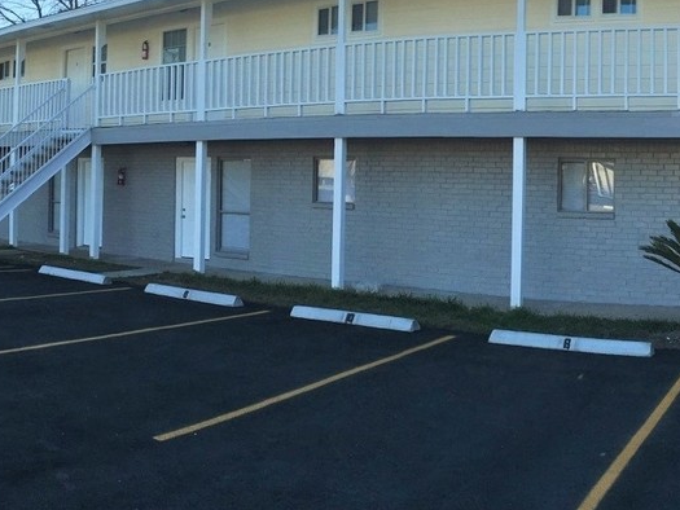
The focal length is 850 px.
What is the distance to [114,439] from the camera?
6.04m

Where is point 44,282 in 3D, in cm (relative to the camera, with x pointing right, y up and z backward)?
(-507, -47, -1421)

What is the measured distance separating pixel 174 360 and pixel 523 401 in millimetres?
3426

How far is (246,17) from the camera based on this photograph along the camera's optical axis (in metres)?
15.8

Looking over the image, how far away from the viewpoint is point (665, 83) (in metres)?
11.0

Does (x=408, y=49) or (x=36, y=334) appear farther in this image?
(x=408, y=49)

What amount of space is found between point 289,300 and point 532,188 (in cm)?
395

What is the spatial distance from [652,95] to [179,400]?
7.20 metres

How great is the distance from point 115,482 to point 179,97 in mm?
11129

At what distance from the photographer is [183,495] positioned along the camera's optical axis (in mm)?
5079

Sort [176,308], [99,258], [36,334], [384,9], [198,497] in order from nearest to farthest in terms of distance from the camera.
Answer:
1. [198,497]
2. [36,334]
3. [176,308]
4. [384,9]
5. [99,258]

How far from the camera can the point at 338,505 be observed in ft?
16.6

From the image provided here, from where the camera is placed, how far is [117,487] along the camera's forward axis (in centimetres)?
514

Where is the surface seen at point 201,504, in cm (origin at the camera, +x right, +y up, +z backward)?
(-81, -143, -495)

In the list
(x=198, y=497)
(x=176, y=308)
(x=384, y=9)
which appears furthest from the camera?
(x=384, y=9)

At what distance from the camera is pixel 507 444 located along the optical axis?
6342 millimetres

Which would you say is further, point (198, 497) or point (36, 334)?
point (36, 334)

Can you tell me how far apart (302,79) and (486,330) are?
17.0 ft

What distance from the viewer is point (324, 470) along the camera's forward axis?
5.64 m

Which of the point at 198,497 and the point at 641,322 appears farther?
the point at 641,322

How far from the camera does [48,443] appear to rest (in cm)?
589

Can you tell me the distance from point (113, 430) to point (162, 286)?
23.3 feet

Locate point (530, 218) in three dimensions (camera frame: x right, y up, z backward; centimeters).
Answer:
(278, 57, -1277)
